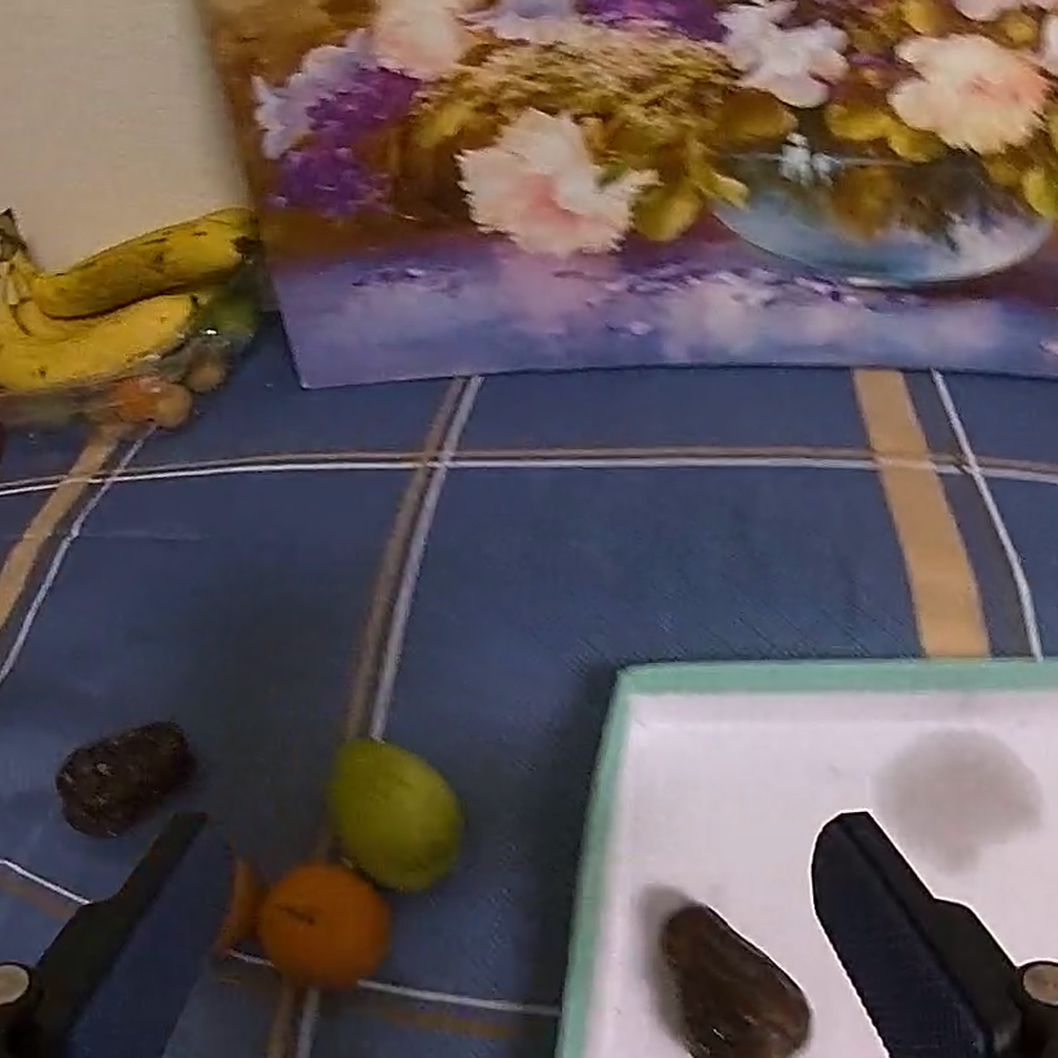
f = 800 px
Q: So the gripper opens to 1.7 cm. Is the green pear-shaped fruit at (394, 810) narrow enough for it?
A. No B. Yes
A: A
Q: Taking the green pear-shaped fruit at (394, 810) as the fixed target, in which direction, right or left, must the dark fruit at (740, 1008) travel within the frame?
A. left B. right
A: A
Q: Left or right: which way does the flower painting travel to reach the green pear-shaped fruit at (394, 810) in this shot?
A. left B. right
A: A
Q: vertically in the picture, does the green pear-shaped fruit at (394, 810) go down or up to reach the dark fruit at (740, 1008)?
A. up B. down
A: B
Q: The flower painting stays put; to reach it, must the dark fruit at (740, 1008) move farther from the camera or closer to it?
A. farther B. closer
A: A
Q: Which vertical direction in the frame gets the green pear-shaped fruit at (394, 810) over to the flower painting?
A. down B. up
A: B
